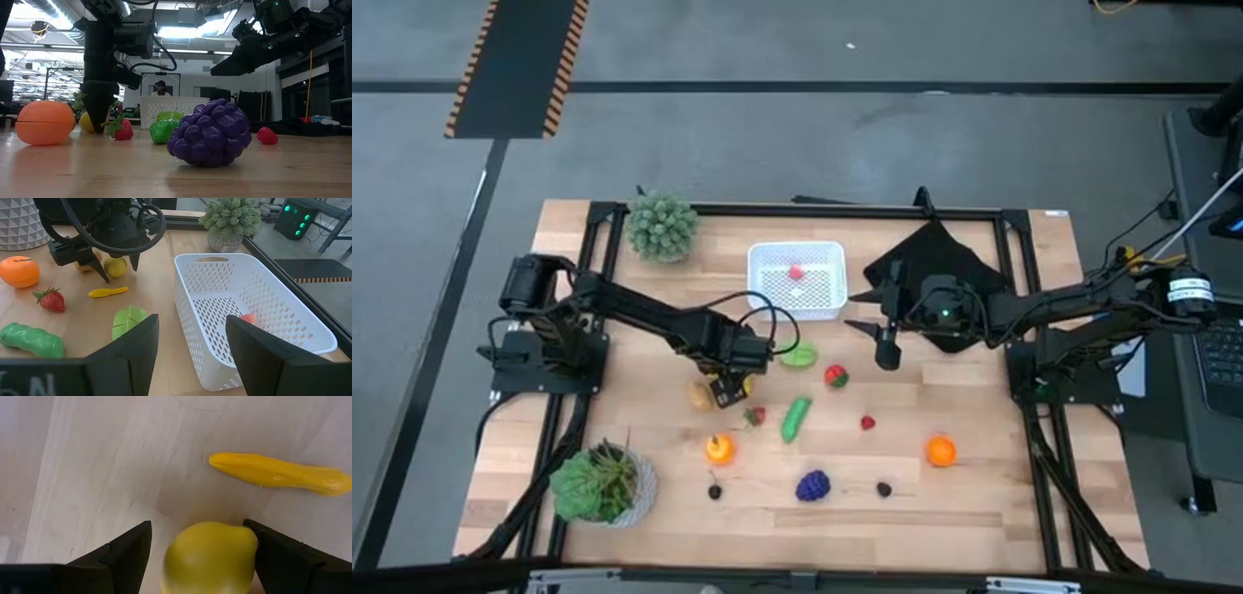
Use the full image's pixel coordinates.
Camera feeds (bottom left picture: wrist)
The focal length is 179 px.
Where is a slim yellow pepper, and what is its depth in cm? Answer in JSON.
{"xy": [281, 474], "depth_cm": 8.3}
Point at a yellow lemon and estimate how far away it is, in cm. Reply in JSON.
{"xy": [211, 557], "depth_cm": 8.0}
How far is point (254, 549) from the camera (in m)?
0.084
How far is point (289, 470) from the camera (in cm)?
8.1
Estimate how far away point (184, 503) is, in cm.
10.3
